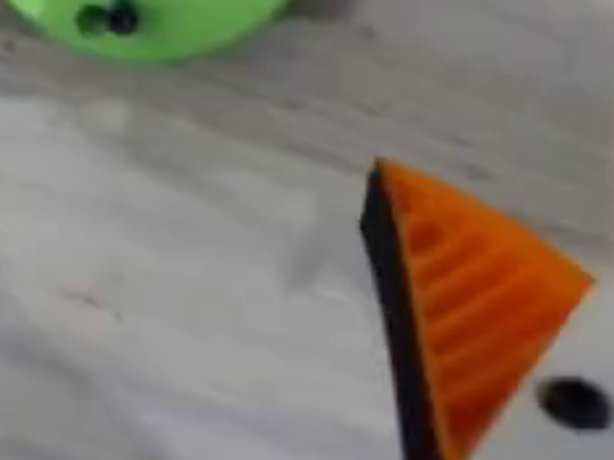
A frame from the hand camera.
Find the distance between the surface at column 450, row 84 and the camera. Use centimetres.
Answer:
Approximately 27.3 cm.
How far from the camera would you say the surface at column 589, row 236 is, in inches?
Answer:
12.0 in.
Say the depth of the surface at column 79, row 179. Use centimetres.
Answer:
It's roughly 28.4 cm from the lens.
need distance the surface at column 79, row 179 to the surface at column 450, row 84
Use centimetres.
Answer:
It comes to 11.1 cm.
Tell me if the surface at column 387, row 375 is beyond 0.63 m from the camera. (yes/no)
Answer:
no
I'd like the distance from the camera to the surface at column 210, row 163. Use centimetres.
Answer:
Its depth is about 28.4 cm.
